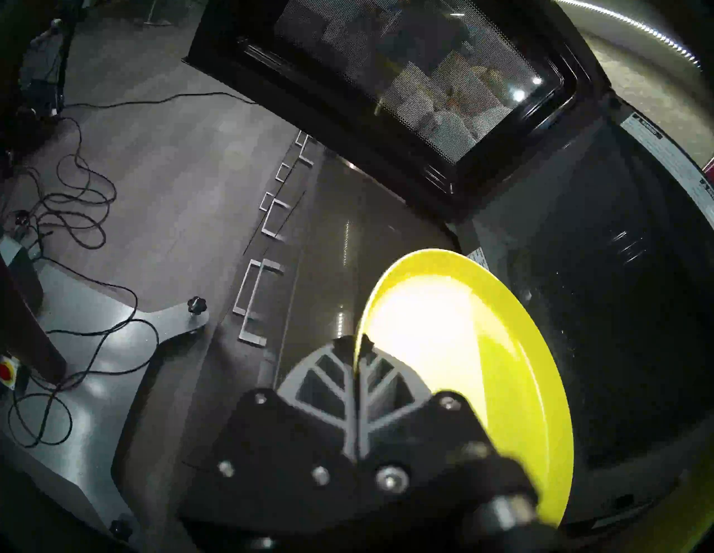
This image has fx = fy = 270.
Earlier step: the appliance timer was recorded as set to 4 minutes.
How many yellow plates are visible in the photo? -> There is one yellow plate visible in the photo.
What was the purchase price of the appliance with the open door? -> The purchase price of the appliance cannot be determined from the photo.
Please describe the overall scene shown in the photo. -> A gripper holds a yellow dish in front of a dark appliance whose door, fitted with a mesh-patterned window, stands open. Below are drawers or cabinets with metal handles, and dark cables lie across the floor and a metal base on the left.
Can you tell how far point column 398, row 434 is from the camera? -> 2.5 in
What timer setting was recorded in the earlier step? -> 4 minutes.
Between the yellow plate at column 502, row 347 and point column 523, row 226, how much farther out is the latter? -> 8.4 in
